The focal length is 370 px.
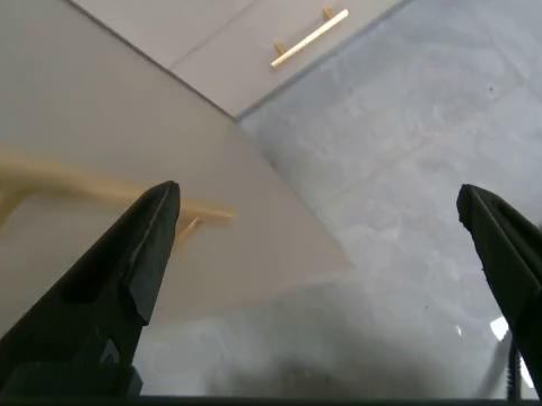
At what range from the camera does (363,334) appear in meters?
0.717

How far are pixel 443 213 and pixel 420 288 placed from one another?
147 mm

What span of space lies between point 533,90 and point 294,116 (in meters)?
0.472

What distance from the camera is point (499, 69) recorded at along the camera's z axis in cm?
69.2

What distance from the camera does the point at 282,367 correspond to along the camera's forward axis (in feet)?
2.517

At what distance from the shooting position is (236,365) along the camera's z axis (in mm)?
807

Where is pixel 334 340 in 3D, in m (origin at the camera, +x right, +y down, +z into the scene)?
(0.128, 0.273, 0.733)

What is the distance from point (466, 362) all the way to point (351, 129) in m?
0.498

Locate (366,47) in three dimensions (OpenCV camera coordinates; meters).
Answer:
(0.210, -0.340, 0.797)

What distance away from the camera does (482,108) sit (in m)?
0.690

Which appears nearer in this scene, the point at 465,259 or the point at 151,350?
the point at 465,259

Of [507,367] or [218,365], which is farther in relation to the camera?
[218,365]

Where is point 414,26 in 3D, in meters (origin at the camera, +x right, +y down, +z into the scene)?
(0.306, -0.376, 0.765)

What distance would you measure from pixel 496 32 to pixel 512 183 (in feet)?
1.016

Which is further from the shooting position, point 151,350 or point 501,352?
point 151,350

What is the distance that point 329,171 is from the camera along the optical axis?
0.776m

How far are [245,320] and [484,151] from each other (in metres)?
0.596

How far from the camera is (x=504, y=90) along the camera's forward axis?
684 mm

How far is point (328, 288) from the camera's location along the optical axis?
75.7 cm

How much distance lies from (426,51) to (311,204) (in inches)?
15.84

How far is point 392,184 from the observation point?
72.5 centimetres
